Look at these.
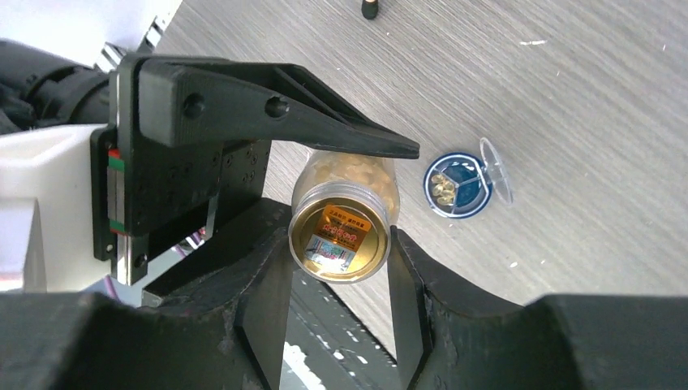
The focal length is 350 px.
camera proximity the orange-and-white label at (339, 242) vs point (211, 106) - point (211, 106)
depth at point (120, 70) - 0.097m
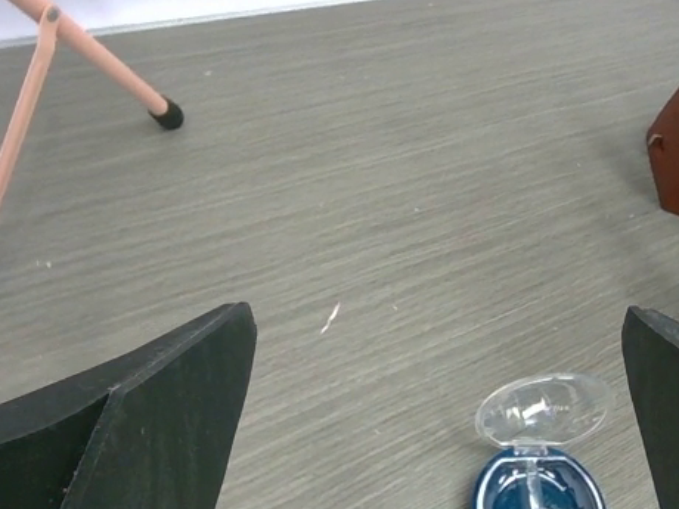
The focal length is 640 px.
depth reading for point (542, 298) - 0.428m
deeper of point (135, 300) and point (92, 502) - point (135, 300)
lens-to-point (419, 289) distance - 0.428m
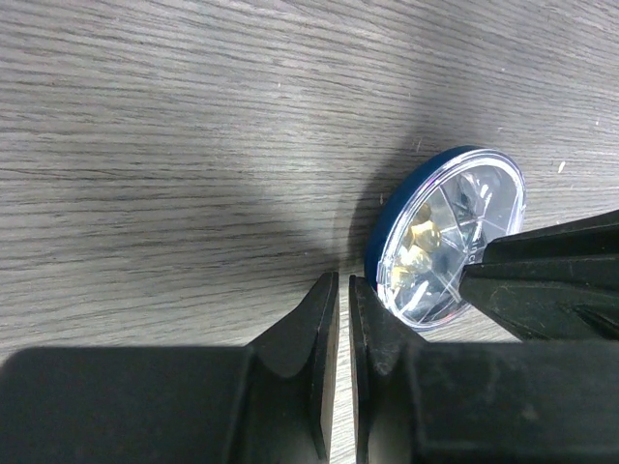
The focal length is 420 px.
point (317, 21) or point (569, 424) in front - point (569, 424)
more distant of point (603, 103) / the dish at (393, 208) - point (603, 103)
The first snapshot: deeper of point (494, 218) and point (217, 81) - point (494, 218)
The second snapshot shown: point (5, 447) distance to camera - 0.074m
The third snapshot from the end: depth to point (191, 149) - 0.132m
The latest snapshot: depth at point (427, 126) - 0.143m
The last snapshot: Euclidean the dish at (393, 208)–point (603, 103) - 0.142m
